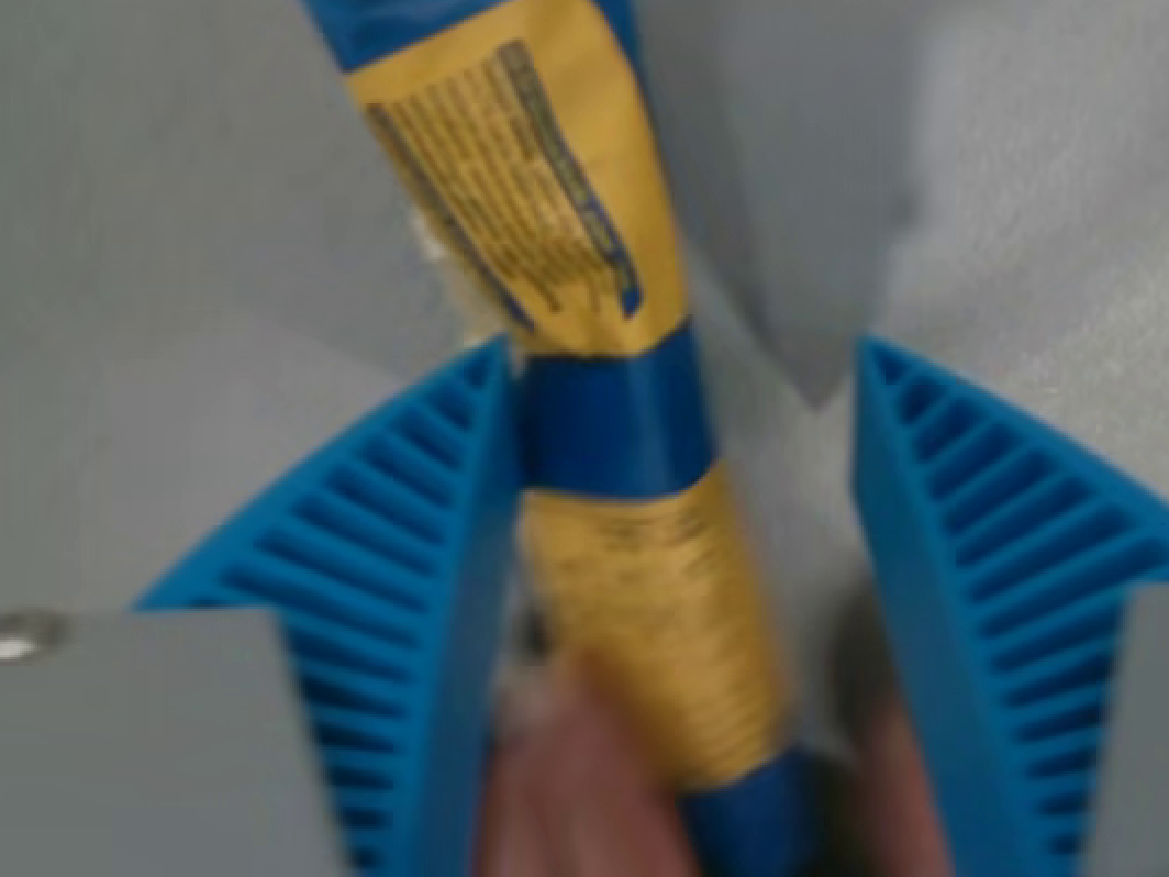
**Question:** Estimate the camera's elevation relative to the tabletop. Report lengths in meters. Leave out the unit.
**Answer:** 0.194

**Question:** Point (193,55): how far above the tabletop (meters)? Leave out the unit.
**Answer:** 0.000

